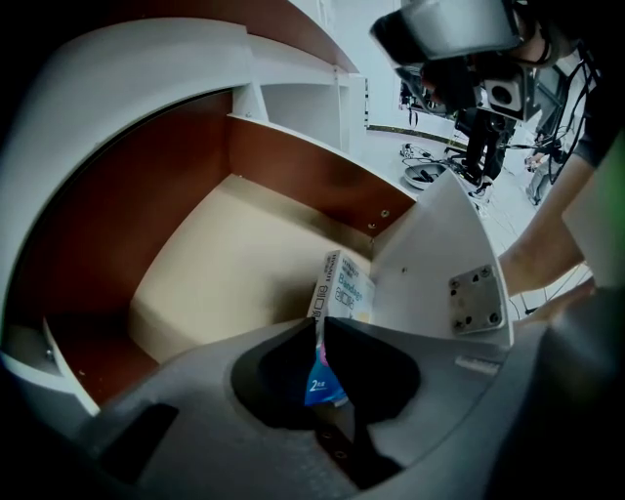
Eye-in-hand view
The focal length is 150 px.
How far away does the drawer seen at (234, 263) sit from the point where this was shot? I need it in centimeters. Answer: 16.4
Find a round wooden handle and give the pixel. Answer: Not in frame
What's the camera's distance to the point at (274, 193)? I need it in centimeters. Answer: 22.6
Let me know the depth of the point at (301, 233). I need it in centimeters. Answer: 21.1
